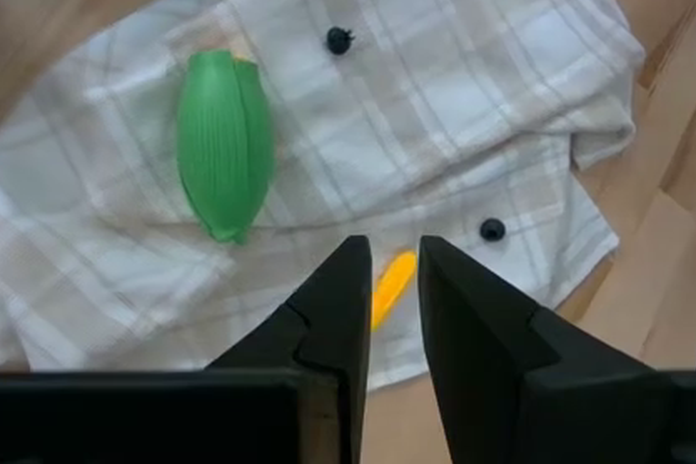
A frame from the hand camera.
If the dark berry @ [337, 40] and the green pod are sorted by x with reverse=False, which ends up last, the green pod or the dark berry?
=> the dark berry
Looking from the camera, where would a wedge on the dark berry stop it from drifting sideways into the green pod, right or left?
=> left
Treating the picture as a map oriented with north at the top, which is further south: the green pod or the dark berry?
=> the green pod
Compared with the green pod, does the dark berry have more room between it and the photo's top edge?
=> no
